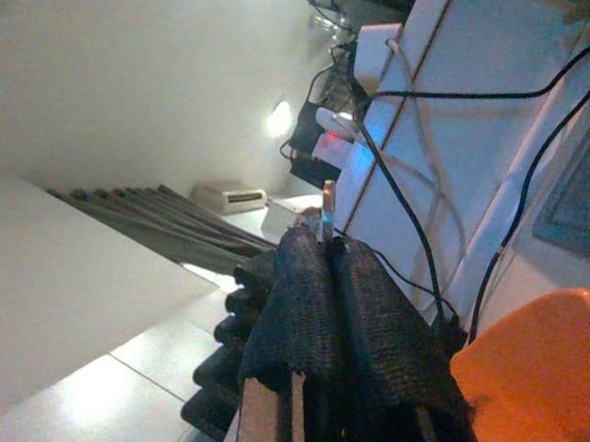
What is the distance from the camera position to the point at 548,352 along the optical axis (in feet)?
0.730

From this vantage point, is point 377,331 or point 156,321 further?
point 156,321

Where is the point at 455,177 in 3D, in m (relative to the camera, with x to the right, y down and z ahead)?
(0.208, -0.064, 0.494)

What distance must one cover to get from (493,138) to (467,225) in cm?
11.6

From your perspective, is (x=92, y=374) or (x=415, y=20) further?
(x=92, y=374)

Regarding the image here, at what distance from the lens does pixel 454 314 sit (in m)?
0.500

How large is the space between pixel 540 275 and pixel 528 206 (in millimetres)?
124

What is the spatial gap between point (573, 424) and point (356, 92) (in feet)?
1.505

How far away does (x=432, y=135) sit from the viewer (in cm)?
49.5

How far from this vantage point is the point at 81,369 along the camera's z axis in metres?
0.845

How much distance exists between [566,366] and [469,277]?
29.7 cm

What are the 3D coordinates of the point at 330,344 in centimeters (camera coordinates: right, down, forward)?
(0.5, 1.9, 6.1)

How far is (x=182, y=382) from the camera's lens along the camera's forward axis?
3.031ft

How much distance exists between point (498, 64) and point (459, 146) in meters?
0.107

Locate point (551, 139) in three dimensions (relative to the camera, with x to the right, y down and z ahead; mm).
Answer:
(303, -104, 445)

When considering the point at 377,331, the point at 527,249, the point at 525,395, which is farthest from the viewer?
the point at 527,249

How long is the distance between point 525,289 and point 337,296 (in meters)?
0.391

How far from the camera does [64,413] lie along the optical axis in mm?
745

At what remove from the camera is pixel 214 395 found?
0.724 meters

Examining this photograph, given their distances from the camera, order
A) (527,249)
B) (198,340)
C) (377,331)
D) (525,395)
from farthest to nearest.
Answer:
1. (198,340)
2. (527,249)
3. (525,395)
4. (377,331)

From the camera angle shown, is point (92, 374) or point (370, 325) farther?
point (92, 374)

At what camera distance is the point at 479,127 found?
47.7 centimetres

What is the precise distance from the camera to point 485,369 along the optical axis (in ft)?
0.915
